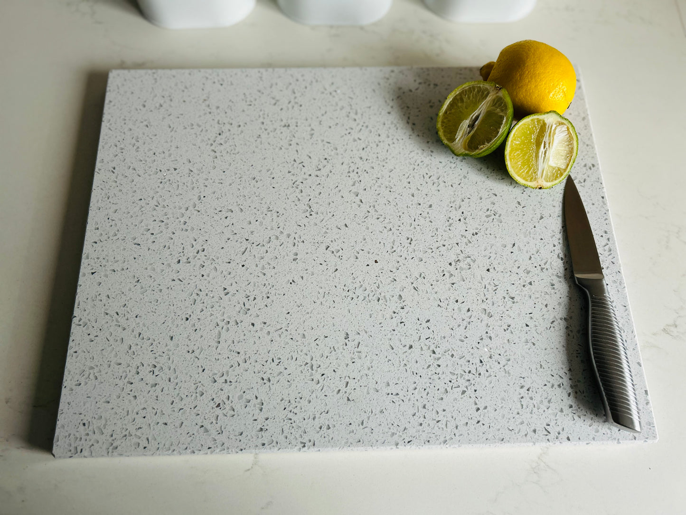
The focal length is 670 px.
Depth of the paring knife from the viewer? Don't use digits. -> Forty-eight centimetres.
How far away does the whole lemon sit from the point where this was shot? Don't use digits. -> Fifty centimetres.
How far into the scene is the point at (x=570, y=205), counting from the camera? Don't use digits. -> Fifty-three centimetres.
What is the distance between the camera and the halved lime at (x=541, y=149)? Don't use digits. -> Fifty-one centimetres.
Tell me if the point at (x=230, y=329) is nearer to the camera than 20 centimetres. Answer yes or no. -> No.
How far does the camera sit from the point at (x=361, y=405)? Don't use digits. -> Forty-eight centimetres.
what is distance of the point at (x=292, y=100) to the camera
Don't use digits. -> Fifty-seven centimetres.
